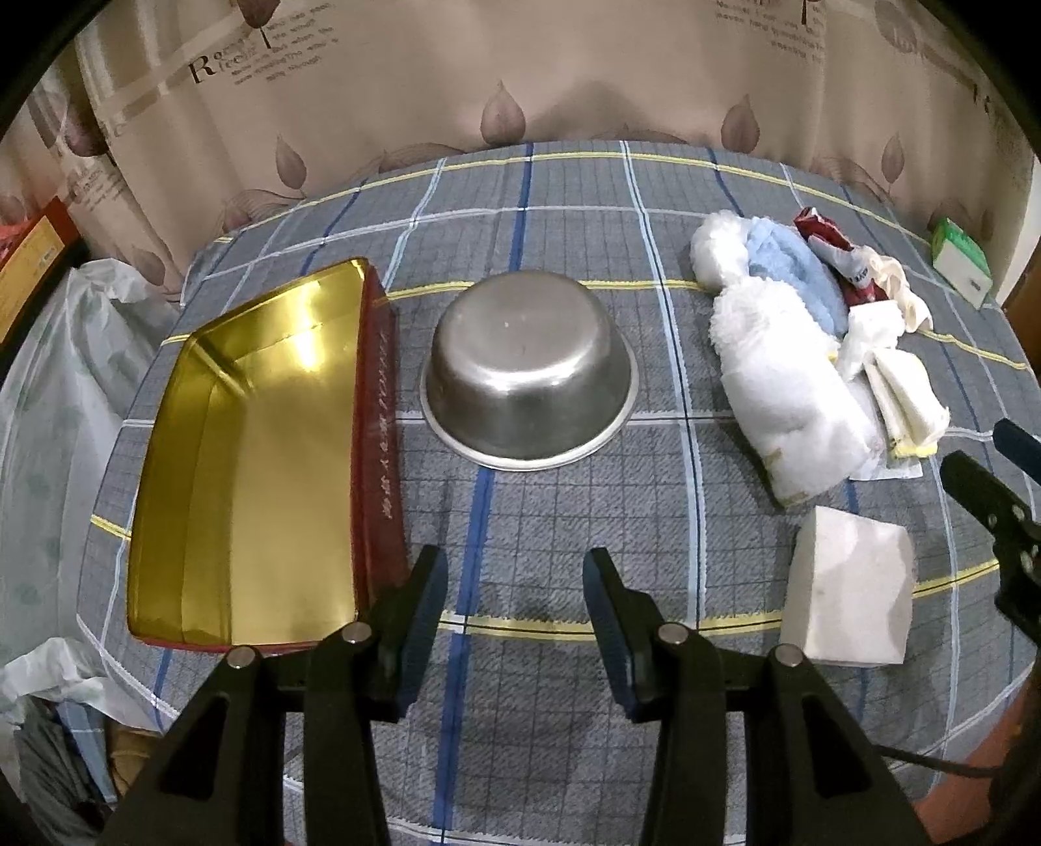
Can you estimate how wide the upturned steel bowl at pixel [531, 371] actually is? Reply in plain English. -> The real width of the upturned steel bowl at pixel [531, 371] is roughly 4.5 in.
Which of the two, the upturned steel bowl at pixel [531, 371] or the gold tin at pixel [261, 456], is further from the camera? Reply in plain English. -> Between the upturned steel bowl at pixel [531, 371] and the gold tin at pixel [261, 456], the greater distance from the camera belongs to the gold tin.
